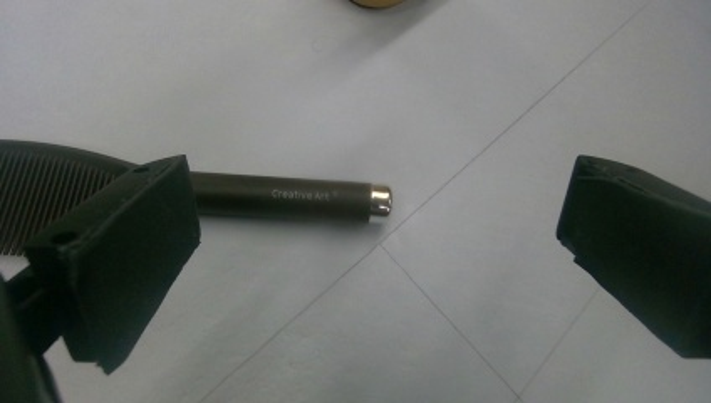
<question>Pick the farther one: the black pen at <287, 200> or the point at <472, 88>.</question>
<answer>The point at <472, 88></answer>
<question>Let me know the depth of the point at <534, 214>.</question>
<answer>19.6cm</answer>
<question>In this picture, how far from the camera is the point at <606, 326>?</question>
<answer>18.1cm</answer>
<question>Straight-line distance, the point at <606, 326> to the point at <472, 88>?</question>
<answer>14.7cm</answer>
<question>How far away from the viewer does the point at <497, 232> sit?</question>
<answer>18.9cm</answer>
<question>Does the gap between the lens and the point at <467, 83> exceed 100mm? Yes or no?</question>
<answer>Yes</answer>
